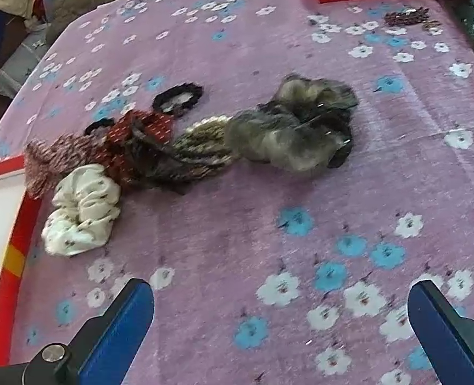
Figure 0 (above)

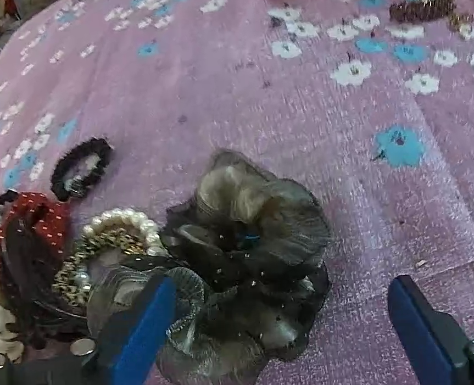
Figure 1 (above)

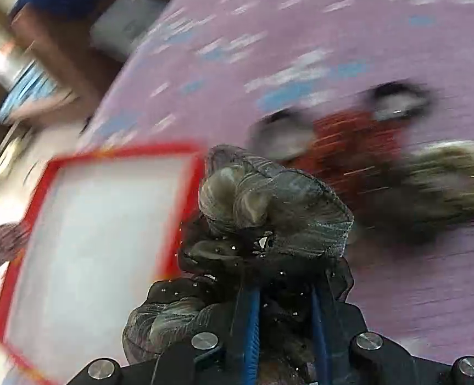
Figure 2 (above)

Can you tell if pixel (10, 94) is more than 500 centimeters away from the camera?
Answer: No
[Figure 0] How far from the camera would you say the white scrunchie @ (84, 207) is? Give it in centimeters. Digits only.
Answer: 28.0
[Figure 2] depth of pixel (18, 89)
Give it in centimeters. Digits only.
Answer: 247.6
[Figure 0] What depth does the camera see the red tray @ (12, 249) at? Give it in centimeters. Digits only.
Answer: 29.5
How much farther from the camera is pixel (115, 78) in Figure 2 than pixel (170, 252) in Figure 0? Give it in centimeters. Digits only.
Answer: 160.3
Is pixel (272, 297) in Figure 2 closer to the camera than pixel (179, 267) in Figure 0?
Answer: Yes
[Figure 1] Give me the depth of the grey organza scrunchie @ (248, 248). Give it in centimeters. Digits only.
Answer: 13.0
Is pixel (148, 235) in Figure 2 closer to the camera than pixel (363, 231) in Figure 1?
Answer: No
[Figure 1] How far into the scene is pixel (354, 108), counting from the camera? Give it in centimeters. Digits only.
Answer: 18.7
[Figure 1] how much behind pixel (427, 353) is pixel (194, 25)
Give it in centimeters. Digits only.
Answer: 21.9
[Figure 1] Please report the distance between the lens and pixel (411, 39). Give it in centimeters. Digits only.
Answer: 19.7
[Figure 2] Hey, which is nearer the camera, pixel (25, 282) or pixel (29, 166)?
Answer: pixel (25, 282)
